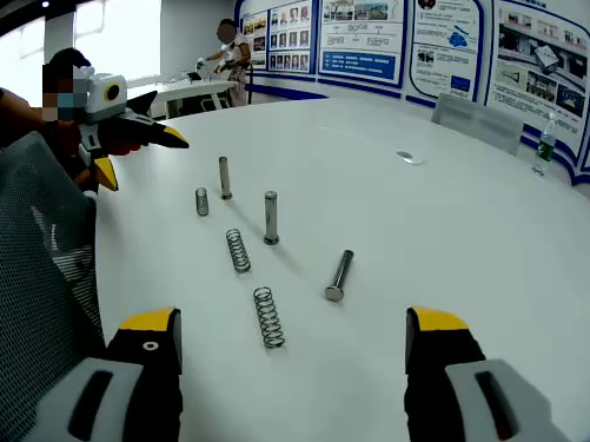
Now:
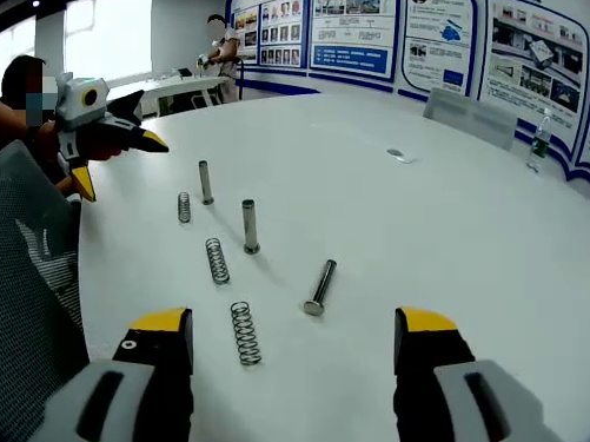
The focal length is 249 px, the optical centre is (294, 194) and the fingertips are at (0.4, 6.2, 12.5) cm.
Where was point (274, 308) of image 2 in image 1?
[295, 294]
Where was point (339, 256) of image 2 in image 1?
[354, 248]
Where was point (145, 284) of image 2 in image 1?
[164, 274]
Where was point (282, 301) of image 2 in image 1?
[301, 288]
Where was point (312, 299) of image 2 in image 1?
[333, 285]
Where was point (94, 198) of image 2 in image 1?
[117, 187]
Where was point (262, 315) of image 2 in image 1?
[282, 301]
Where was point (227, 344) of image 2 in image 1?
[250, 328]
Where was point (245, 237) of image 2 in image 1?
[266, 228]
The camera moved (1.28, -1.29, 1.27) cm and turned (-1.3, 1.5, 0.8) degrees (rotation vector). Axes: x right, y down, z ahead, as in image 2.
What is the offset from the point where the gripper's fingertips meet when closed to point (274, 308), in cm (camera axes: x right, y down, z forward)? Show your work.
Match in image 1: (295, 294)
Lens distortion: too large to triangulate
Estimated depth ≈ 19.4 cm
Right of the camera ≈ -1.6 cm
Down from the camera ≈ 9.6 cm
From the fingertips = (right, down, depth) - fingertips = (-1.6, 9.6, 19.4) - (0.4, 6.2, 12.5) = (-2.0, 3.4, 6.9) cm
If I closed now, would that point be between the fingertips? no
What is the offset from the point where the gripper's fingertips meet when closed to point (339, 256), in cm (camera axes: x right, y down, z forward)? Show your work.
Match in image 1: (354, 248)
Lens distortion: small
Without the rotation = (354, 248) rotated by (1.3, -1.5, -0.8) degrees = (348, 241)
Parallax in y = 241 - 256 = -15 px
Pixels from centre = 241 - 194 = 47 px
Depth = (focal length × move down - pixels from centre × move ahead) / parallax = (249 × (-1.29) - 47 × 1.27) / (-15) = (-321.21 - 59.69) / (-15) = -380.9 / (-15) = 25.4 cm
Right of the camera ≈ 4.7 cm
Down from the camera ≈ 6.5 cm
From the fingertips = (right, down, depth) - fingertips = (4.7, 6.5, 25.4) - (0.4, 6.2, 12.5) = (4.3, 0.3, 12.9) cm
If I closed now, would that point be between the fingertips? no
